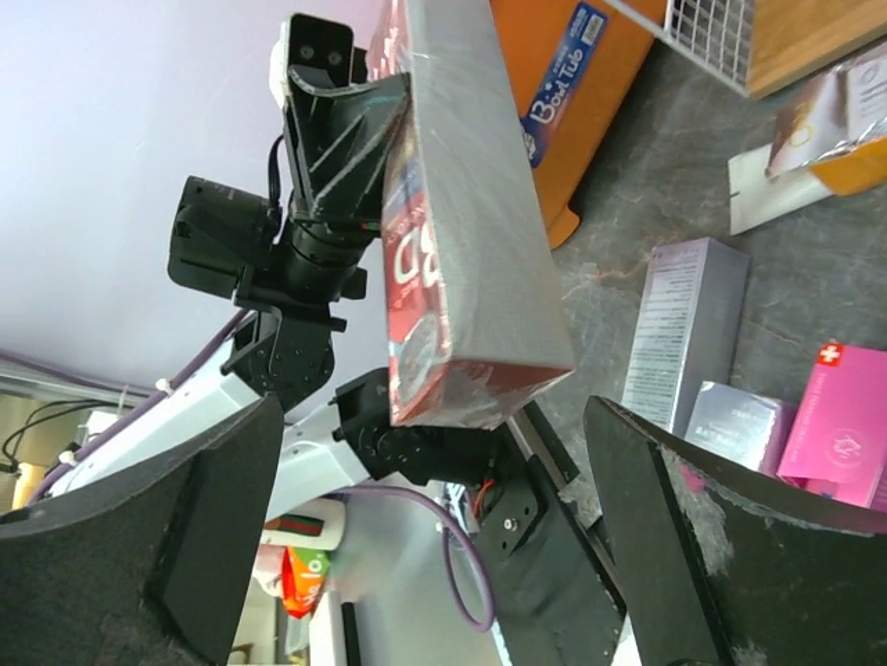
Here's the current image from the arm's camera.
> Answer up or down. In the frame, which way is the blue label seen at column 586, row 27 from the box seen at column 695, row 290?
Up
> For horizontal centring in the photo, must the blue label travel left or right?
Left
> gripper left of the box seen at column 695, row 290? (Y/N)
Y
